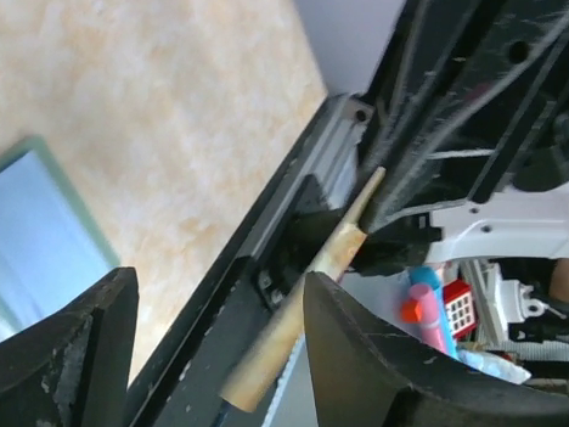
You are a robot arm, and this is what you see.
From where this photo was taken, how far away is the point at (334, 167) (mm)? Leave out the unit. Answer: 728
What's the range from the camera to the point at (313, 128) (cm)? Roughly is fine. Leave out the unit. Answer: 69
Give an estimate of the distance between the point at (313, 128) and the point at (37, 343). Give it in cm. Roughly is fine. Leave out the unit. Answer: 63
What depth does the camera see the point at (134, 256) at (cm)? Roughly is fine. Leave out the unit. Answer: 37
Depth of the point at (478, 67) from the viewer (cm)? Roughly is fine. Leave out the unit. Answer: 19
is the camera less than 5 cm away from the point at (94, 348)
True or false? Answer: false
